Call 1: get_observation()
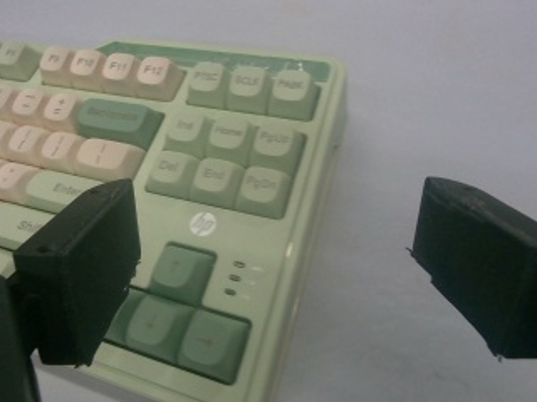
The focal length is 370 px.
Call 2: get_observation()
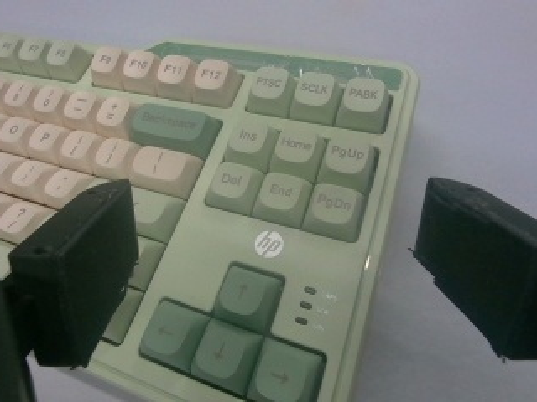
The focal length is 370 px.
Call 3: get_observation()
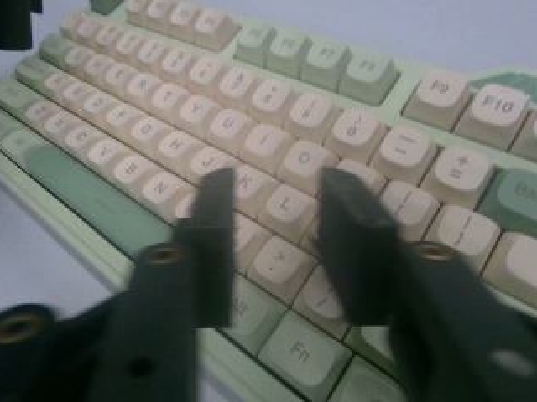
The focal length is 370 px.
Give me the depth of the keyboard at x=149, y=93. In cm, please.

Around 17.1 cm

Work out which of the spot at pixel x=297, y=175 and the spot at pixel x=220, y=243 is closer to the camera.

The spot at pixel x=220, y=243

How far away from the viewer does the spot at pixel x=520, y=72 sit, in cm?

Around 13.8 cm

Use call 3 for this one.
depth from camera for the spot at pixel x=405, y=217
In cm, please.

Around 11.7 cm

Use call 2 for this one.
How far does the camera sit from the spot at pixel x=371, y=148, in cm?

Around 13.3 cm

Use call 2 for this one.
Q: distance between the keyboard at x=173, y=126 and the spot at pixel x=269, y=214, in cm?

Around 5.5 cm

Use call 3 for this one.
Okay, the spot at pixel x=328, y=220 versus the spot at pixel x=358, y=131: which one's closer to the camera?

The spot at pixel x=328, y=220

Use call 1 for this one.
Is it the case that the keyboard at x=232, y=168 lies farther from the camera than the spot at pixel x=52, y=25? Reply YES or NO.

NO

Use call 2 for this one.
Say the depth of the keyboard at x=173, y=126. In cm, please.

Around 14.7 cm

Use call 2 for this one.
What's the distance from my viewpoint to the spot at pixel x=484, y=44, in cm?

Around 20.0 cm

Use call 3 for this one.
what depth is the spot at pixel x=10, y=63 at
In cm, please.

Around 26.5 cm

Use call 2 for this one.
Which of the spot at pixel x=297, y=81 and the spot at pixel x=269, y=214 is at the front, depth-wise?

The spot at pixel x=269, y=214

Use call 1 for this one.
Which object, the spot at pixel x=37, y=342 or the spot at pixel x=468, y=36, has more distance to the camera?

The spot at pixel x=468, y=36

